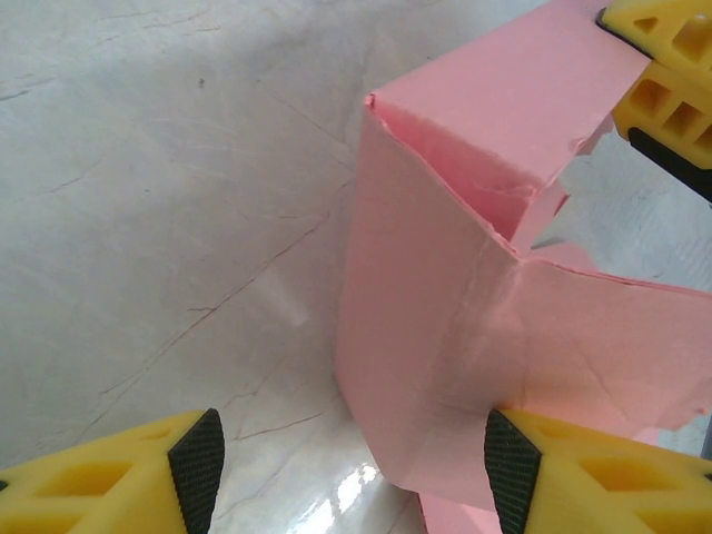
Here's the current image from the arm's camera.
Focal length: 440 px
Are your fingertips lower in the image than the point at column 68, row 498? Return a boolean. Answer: false
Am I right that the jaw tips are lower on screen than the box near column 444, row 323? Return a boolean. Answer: true
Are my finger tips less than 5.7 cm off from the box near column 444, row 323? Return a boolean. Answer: true
